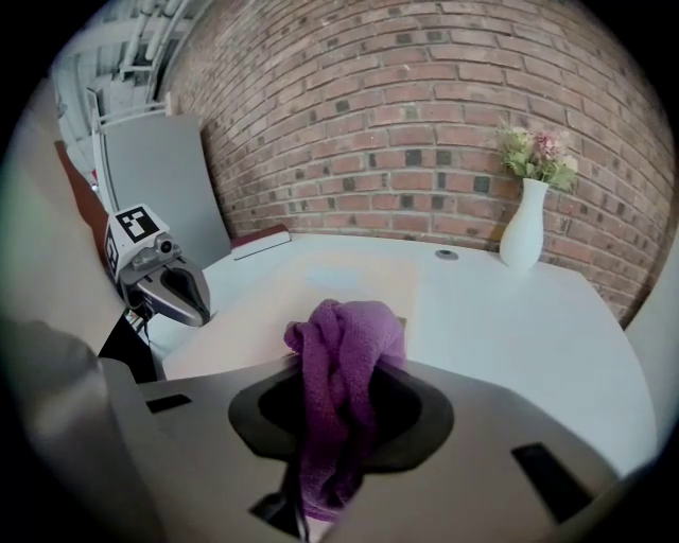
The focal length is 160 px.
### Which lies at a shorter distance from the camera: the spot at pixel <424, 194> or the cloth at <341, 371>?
I'd say the cloth at <341, 371>.

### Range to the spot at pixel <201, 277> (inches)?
It's roughly 7.8 inches from the lens.

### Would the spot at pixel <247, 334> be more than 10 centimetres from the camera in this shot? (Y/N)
Y

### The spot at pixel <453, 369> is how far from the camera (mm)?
Maybe 147 millimetres.

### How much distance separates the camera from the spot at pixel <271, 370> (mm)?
Around 73 millimetres.

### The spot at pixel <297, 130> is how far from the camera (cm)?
It's about 43.5 centimetres away.

